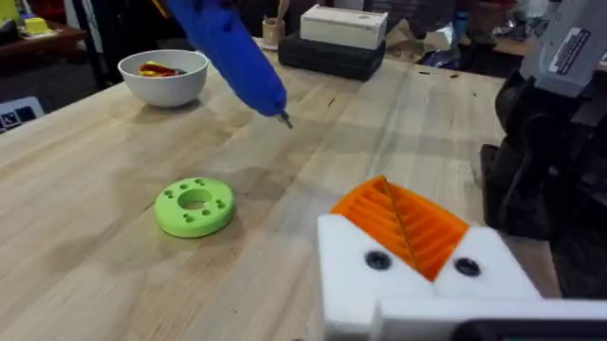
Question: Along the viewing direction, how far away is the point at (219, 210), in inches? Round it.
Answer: About 15 in.

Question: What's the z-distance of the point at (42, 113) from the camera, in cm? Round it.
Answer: I'd say 136 cm.

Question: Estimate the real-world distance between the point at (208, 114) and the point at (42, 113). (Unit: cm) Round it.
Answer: 113 cm or so.

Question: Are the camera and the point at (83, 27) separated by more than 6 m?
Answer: no

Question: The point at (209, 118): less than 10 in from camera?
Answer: no

